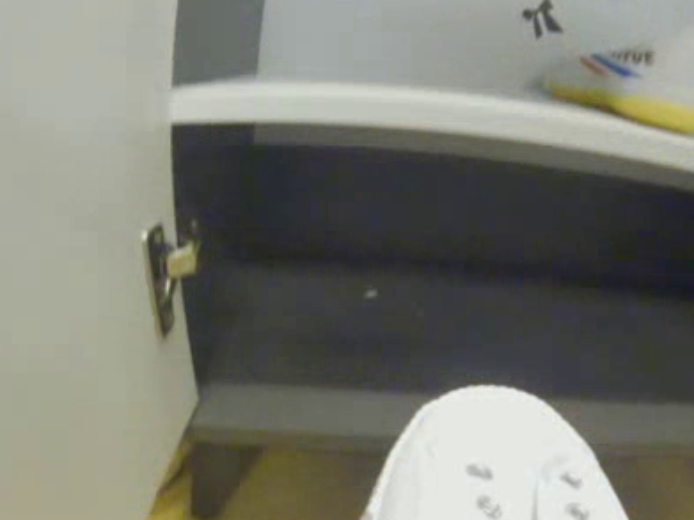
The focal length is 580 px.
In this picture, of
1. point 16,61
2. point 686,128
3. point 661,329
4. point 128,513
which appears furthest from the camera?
point 661,329

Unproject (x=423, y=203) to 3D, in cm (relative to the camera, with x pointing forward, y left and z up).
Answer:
(52.5, -6.9, 6.1)

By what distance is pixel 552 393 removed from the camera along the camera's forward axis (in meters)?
0.341

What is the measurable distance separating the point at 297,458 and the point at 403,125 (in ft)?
1.043

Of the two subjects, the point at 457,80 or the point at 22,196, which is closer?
the point at 22,196

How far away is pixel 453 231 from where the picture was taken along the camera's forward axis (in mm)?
534

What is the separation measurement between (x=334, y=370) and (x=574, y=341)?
188 millimetres

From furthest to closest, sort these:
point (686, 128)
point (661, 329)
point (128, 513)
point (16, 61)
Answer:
point (661, 329)
point (686, 128)
point (128, 513)
point (16, 61)

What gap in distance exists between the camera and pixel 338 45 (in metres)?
0.498

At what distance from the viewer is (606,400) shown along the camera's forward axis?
1.090ft

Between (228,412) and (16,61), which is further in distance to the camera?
(228,412)

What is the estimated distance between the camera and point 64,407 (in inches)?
7.12

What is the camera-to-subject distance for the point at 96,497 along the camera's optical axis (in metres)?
0.196

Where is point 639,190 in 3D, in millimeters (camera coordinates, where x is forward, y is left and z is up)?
(498, -279, 87)

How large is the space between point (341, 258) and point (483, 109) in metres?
0.301

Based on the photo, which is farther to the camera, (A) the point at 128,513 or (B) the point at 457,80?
(B) the point at 457,80

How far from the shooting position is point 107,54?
0.189m

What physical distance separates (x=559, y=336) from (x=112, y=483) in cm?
33.9

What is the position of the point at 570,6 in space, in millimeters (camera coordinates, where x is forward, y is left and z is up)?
(458, -192, 284)

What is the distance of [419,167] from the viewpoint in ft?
1.675

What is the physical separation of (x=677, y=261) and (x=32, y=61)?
58.3 centimetres

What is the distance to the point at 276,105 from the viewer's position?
26.6cm

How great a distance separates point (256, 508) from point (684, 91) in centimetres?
44.8
